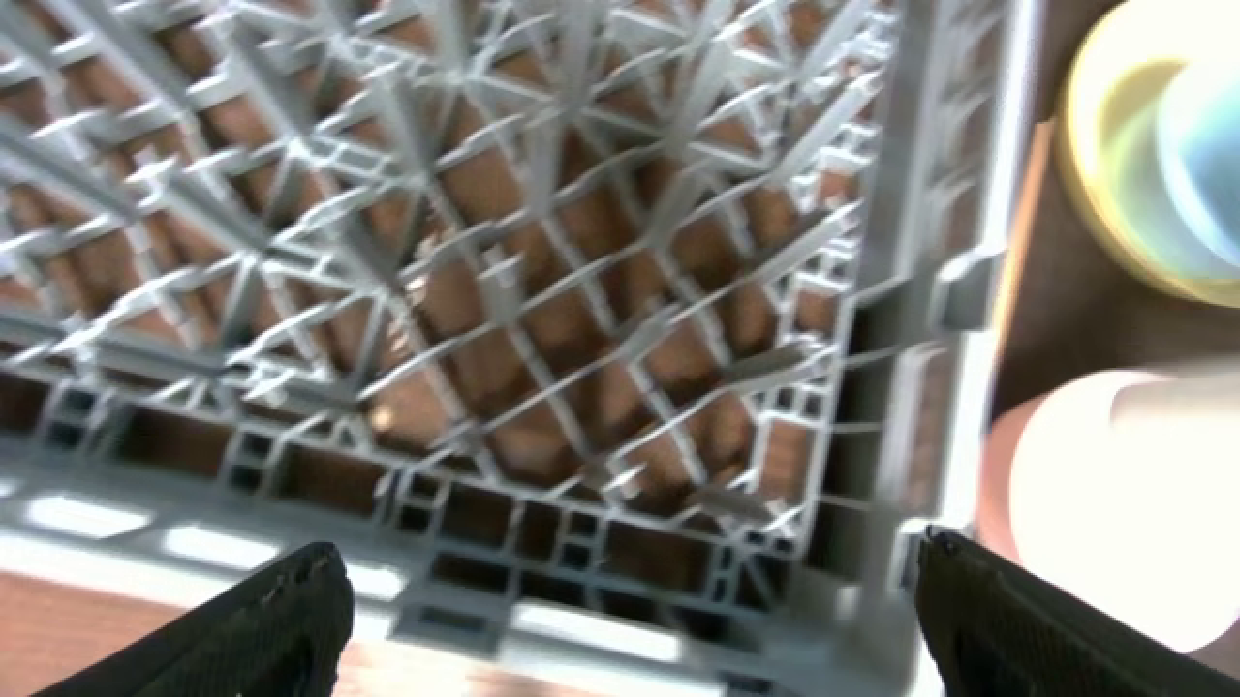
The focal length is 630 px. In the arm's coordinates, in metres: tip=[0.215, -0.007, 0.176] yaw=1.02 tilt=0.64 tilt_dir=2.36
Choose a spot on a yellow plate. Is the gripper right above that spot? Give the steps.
Yellow plate: pixel (1155, 35)
Spot straight below the gripper: (551, 497)
Error right in the image ≈ 0.324 m
Error up in the image ≈ 0.252 m
Image right, in the arm's axes = (cos(yaw), sin(yaw)) = (cos(1.02), sin(1.02)) = (0.523, 0.852)
Image up, in the arm's axes = (-sin(yaw), cos(yaw)) = (-0.852, 0.523)
Move = error right · image right + error up · image up = 0.324 · (0.523, 0.852) + 0.252 · (-0.852, 0.523) = (-0.045, 0.408) m
Goal = tip + move = (0.215, -0.007) + (-0.045, 0.408) = (0.170, 0.401) m
Length of the move = √((-0.045)² + 0.408²) = 0.410 m
Lined up (within 0.02 m)? 0.410 ≥ 0.02, so no
